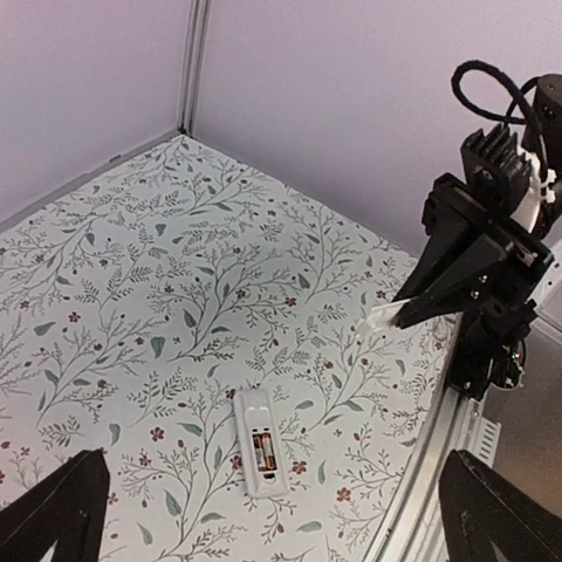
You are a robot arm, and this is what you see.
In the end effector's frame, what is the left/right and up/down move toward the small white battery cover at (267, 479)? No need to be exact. 1 cm to the left, 28 cm down
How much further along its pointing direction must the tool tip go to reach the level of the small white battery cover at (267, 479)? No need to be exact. 20 cm
